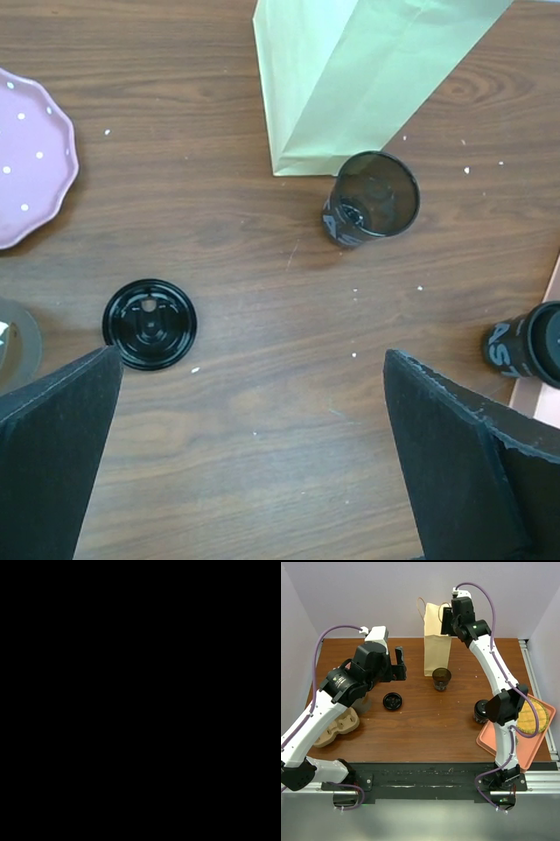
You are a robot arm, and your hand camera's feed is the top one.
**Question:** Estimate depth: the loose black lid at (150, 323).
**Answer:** About 45 cm from the camera.

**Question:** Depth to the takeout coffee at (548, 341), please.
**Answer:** Its depth is about 44 cm.

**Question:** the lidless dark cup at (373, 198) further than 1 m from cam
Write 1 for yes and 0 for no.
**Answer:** 0

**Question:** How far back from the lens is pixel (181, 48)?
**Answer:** 53 cm from the camera.

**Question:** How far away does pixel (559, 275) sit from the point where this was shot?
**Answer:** Pixel (559, 275) sits about 58 cm away.

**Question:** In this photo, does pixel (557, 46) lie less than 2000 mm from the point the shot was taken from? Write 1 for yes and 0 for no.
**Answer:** 1

